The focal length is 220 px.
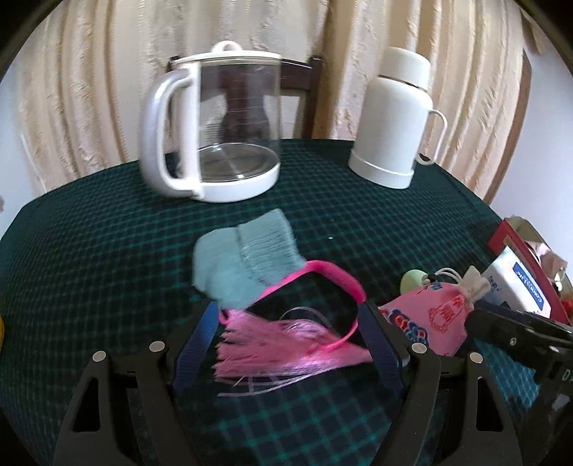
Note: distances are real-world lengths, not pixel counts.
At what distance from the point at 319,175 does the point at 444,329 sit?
11.29 inches

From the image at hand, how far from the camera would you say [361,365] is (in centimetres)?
13.9

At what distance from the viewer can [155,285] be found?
6.76 inches

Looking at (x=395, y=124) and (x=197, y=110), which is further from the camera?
(x=395, y=124)

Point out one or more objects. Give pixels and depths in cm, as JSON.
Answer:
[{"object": "sock", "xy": [244, 258], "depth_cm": 15.3}, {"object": "pink tassel", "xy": [279, 355], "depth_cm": 13.8}]

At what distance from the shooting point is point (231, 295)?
5.73 inches

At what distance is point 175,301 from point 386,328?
0.159 metres

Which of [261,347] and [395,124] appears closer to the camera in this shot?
[261,347]

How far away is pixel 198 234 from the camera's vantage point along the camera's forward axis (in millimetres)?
222

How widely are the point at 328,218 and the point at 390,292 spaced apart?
114 mm

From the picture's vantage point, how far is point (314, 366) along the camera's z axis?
0.444 feet

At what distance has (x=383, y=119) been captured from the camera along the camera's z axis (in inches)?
11.02

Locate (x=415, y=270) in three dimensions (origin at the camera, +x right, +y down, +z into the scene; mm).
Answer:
(137, 30, 206)

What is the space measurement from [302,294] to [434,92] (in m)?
0.857

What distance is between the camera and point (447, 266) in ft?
0.719

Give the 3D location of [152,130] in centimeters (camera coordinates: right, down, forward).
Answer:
(-11.9, -9.8, 14.9)

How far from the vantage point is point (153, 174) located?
174 mm

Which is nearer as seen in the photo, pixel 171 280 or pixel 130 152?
pixel 171 280
